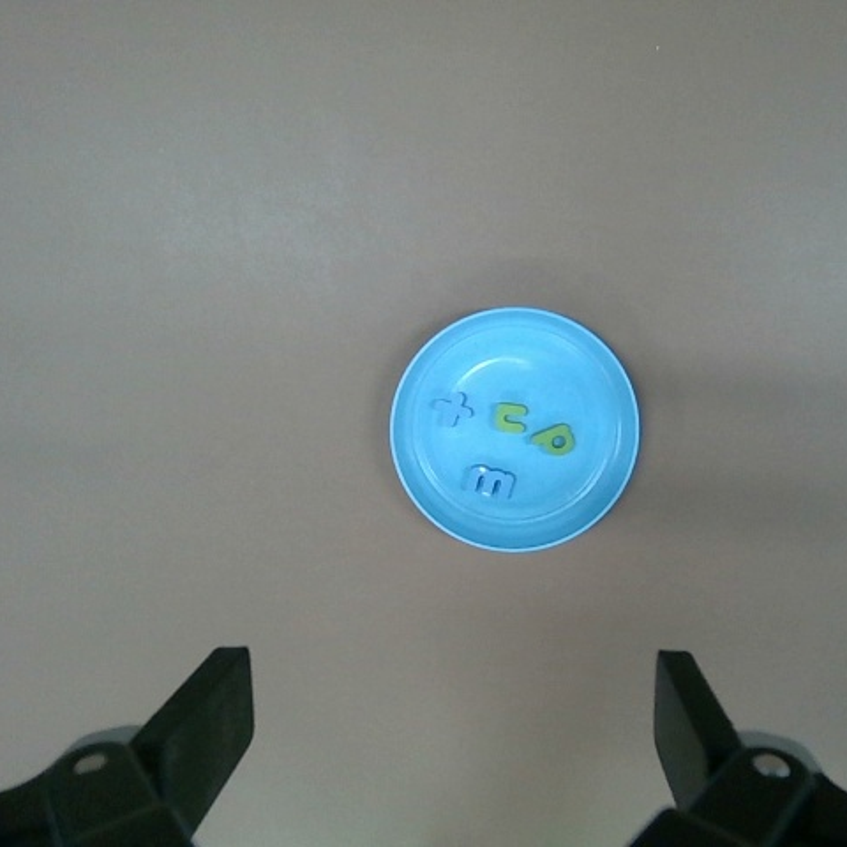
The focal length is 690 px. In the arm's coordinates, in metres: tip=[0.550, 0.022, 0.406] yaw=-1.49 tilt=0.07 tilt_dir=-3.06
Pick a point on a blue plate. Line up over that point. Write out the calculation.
Blue plate: at (516, 413)
Spot straight below the gripper: (484, 429)
Gap right in the image ≈ 0.026 m
Gap up in the image ≈ 0.013 m
Image right, in the arm's axes = (cos(yaw), sin(yaw)) = (cos(-1.49), sin(-1.49)) = (0.081, -0.997)
Image up, in the arm's axes = (-sin(yaw), cos(yaw)) = (0.997, 0.081)
Move = gap right × image right + gap up × image up = 0.026 × (0.081, -0.997) + 0.013 × (0.997, 0.081) = (0.015, -0.025) m
Goal = tip + move = (0.550, 0.022) + (0.015, -0.025) = (0.565, -0.003) m
Length of the move = √(0.015² + (-0.025)²) = 0.029 m
Lined up before moving (within 0.02 m)? 0.029 ≥ 0.02, so no
